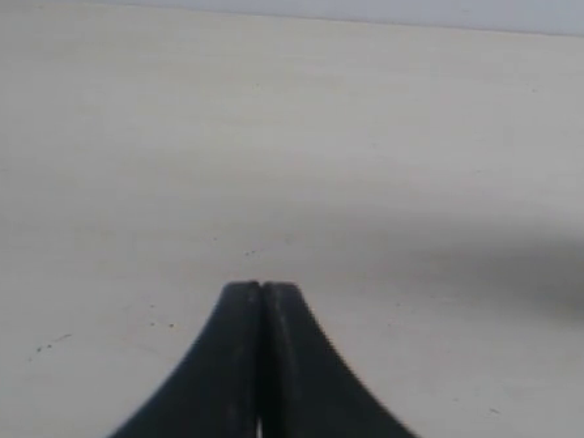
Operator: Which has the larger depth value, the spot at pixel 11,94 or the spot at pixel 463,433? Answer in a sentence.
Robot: Of the spot at pixel 11,94 and the spot at pixel 463,433, the one farther from the camera is the spot at pixel 11,94.
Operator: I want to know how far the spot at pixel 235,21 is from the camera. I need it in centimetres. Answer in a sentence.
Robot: The camera sees the spot at pixel 235,21 at a depth of 57.0cm.
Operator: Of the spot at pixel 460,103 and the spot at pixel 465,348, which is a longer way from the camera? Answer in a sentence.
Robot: Looking at the spot at pixel 460,103 and the spot at pixel 465,348, the one further back is the spot at pixel 460,103.
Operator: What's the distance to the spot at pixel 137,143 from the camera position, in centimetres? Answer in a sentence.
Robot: The distance between the camera and the spot at pixel 137,143 comes out to 41.1cm.
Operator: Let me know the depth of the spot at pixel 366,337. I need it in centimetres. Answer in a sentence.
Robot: The distance between the lens and the spot at pixel 366,337 is 31.1cm.
